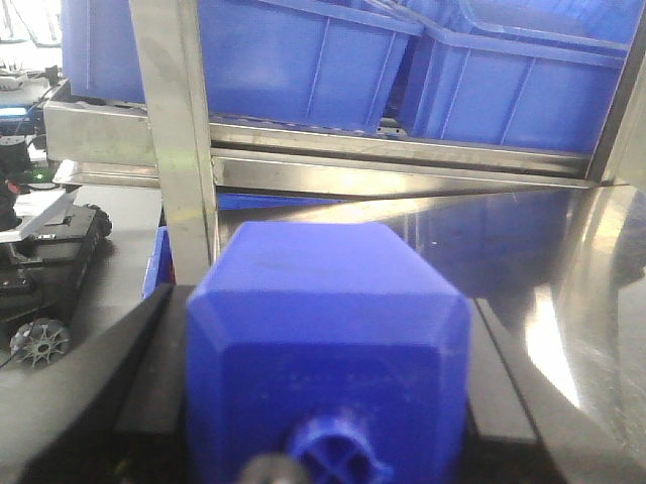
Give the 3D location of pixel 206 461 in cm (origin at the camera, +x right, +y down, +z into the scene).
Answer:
(-1.5, 3.5, 7.3)

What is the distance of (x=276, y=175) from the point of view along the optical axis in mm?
630

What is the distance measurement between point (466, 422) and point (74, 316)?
4.974 ft

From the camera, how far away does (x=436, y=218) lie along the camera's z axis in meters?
0.638

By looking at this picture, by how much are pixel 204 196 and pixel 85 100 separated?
0.622 ft

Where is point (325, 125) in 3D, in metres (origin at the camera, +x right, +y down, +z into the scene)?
(0.023, -0.139, 0.734)

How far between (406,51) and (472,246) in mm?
311

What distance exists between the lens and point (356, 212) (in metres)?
0.643

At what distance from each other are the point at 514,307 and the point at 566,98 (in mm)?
384

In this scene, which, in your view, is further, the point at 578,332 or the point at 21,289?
the point at 21,289

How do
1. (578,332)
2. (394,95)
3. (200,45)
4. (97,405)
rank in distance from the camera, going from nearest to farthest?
(97,405), (578,332), (200,45), (394,95)

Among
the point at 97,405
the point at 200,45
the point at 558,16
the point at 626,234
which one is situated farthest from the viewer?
the point at 558,16

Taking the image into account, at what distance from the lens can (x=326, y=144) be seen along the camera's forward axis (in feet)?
2.182

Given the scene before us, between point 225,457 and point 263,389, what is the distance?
12 millimetres

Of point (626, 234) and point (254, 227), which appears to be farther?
point (626, 234)

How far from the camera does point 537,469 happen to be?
0.216ft

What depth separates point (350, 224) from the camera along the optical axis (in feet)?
0.405

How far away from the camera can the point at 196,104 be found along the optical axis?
0.554 m

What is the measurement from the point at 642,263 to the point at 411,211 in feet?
0.869

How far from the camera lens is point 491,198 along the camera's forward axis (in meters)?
0.695

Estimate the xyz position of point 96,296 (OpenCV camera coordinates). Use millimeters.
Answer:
(-630, 229, 1481)

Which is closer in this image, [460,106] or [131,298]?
[460,106]

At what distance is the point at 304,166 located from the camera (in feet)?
2.074
